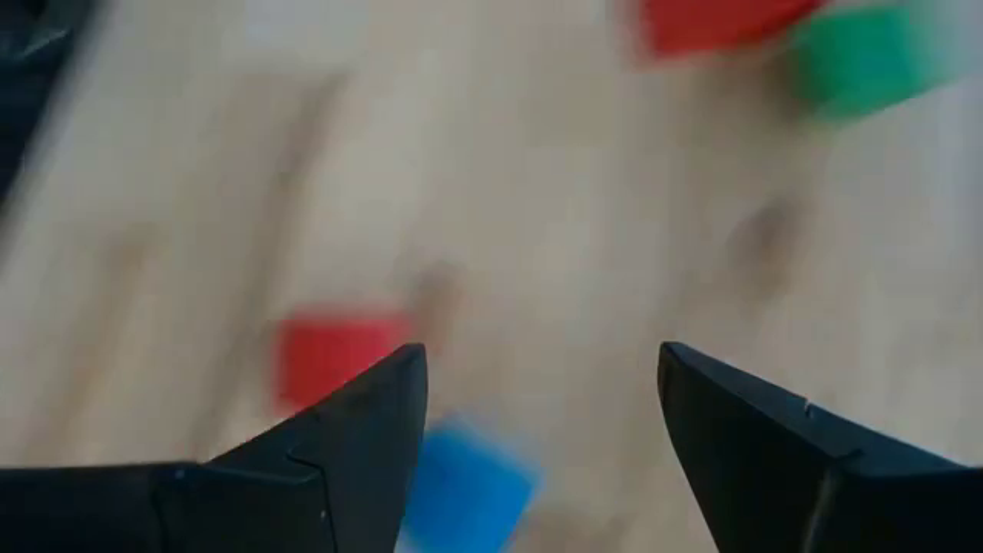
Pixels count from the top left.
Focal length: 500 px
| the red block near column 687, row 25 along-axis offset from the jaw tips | 3 in |
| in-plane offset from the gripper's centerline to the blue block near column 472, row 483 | 1 in to the left, 2 in down |
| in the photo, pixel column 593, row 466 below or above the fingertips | below |
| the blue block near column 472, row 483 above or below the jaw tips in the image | below |
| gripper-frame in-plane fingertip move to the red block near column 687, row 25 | 2 in to the right, 3 in up |
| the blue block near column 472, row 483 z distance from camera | 6 in |
